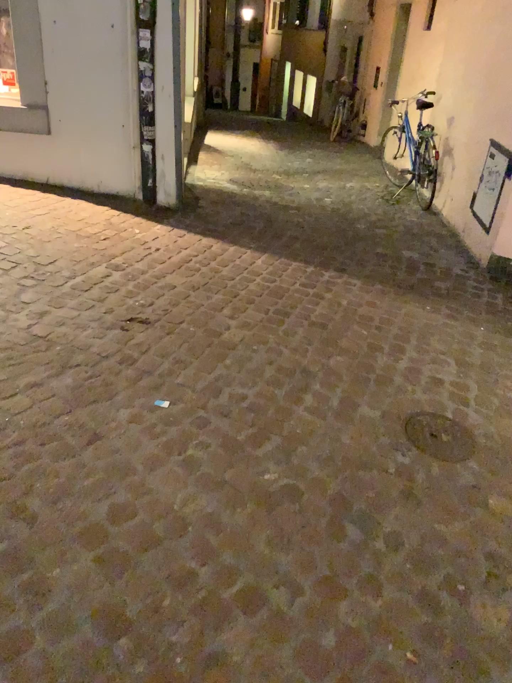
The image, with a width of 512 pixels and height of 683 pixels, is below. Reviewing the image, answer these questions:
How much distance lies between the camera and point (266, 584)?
1536 mm

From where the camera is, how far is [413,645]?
144 cm

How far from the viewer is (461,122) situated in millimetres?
4668

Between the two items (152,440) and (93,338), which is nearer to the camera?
(152,440)

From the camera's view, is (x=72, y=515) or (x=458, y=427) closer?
(x=72, y=515)

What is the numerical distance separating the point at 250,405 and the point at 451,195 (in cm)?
328

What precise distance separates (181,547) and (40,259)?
216 cm

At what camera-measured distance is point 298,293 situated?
3.26 metres

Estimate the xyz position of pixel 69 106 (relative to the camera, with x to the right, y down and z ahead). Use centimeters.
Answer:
(-134, -164, 407)

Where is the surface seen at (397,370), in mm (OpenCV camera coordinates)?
(671, 173, 2662)

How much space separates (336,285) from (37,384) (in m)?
1.89

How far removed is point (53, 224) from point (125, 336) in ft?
4.89

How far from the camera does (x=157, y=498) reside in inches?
69.0

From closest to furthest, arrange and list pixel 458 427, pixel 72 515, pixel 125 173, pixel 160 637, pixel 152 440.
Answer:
1. pixel 160 637
2. pixel 72 515
3. pixel 152 440
4. pixel 458 427
5. pixel 125 173

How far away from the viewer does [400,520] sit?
6.02ft

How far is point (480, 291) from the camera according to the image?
3.58m

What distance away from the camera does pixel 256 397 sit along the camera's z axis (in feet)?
7.66

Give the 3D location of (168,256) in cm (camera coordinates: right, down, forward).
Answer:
(-54, -48, 350)

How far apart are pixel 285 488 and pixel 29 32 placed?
144 inches

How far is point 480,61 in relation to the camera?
4352 mm

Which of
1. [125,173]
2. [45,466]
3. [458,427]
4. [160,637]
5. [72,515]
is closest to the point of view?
[160,637]

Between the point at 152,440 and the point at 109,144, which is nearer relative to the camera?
the point at 152,440

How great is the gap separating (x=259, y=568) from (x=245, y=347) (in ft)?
4.09
